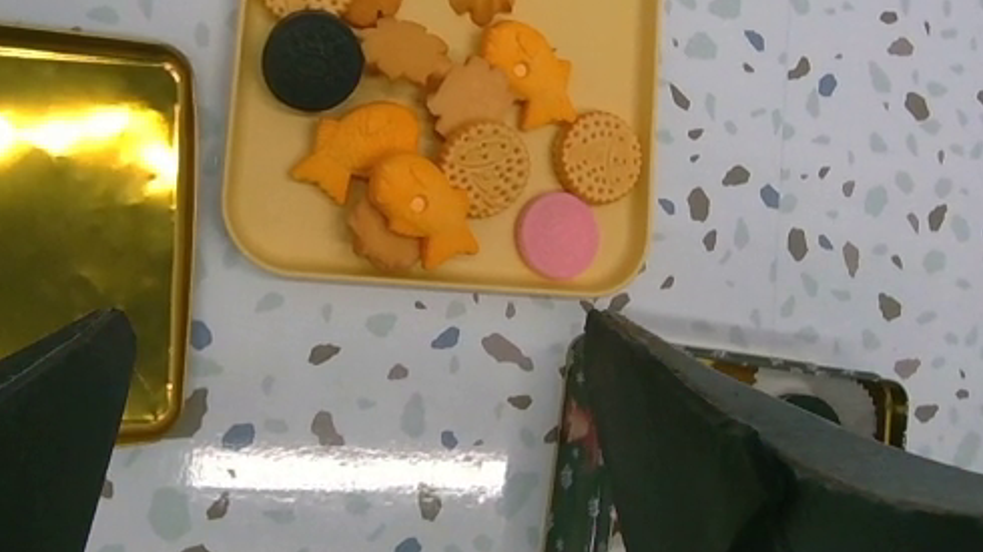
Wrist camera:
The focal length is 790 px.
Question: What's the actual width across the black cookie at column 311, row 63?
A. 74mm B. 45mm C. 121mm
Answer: B

